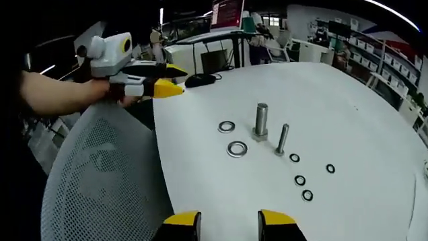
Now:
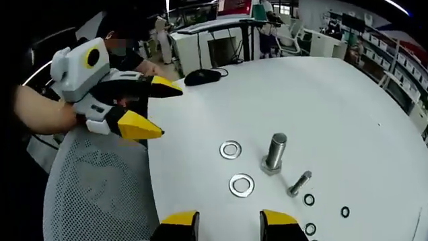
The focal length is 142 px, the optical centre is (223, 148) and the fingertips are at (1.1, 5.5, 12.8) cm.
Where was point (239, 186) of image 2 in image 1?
[235, 149]
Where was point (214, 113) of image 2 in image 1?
[211, 105]
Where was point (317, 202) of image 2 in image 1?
[303, 160]
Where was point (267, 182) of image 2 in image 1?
[257, 147]
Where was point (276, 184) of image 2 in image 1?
[265, 148]
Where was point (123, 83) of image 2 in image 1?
[143, 67]
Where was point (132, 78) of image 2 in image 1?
[151, 64]
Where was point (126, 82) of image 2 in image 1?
[145, 67]
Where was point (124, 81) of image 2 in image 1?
[144, 66]
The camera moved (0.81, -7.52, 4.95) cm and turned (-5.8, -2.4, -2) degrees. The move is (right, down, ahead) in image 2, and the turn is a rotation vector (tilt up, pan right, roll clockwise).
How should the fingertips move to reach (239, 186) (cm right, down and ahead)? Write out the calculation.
Match in image 1: (235, 149)
Lens distortion: small
Without the rotation = (235, 149) rotated by (5.8, 2.4, 2) degrees = (241, 135)
Parallax in y = 135 - 186 = -51 px
Pixels from centre = 135 - 148 = -13 px
Depth = (focal length * move down - pixels from centre * move ahead) / parallax = (142 * (-7.52) - (-13) * 4.95) / (-51) = (-1067.84 - (-64.35)) / (-51) = -1003.49 / (-51) = 19.7 cm
Right of the camera ~ 2.4 cm
Down from the camera ~ 5.4 cm
Offset = (right, down, depth) - fingertips = (2.4, 5.4, 19.7) - (1.1, 5.5, 12.8) = (1.3, -0.1, 6.9) cm
Between the fingers? no
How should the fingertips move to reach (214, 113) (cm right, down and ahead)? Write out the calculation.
Match in image 1: (211, 105)
Lens distortion: too large to triangulate
Estimated depth ~ 29.7 cm
Right of the camera ~ -1.9 cm
Down from the camera ~ -7.6 cm
Offset = (right, down, depth) - fingertips = (-1.9, -7.6, 29.7) - (1.1, 5.5, 12.8) = (-3.0, -13.1, 16.9) cm
Between the fingers? no
